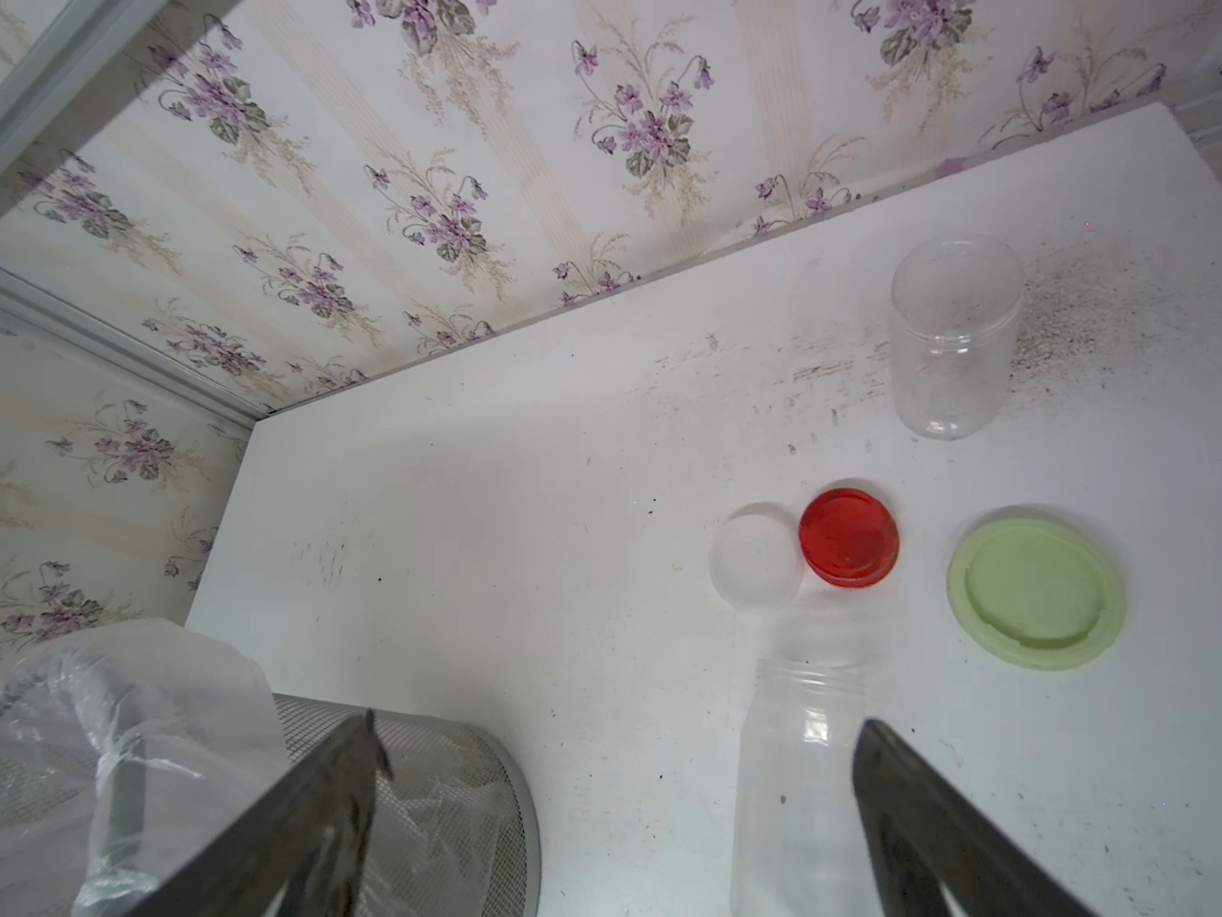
Question: what is distance of the upright empty jar at 952,341 to the camera
Answer: about 27.5 cm

Question: Please tell me how long the upright empty jar at 952,341 is.
Answer: about 12.5 cm

